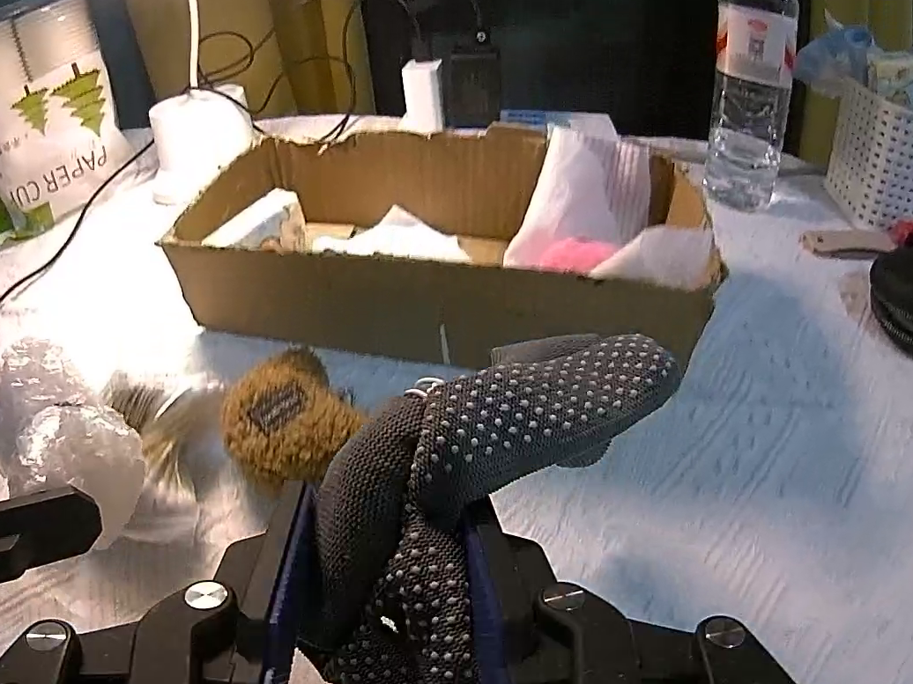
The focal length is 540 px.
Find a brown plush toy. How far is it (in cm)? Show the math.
Pixel: (284, 416)
Endpoints: (238, 463), (330, 387)
Apparent span = sqrt((330 - 238)^2 + (463 - 387)^2) = 119 px
Actual span ≈ 4.9 cm
Distance from the camera = focal length * actual span / apparent span = 540 * 4.9 / 119 = 22.2 cm
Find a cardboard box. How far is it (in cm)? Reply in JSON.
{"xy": [470, 187], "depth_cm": 31.5}
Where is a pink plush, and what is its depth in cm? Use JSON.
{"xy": [573, 253], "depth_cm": 23.5}
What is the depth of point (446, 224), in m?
0.335
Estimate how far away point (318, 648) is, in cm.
9.9
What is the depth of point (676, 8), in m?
0.661
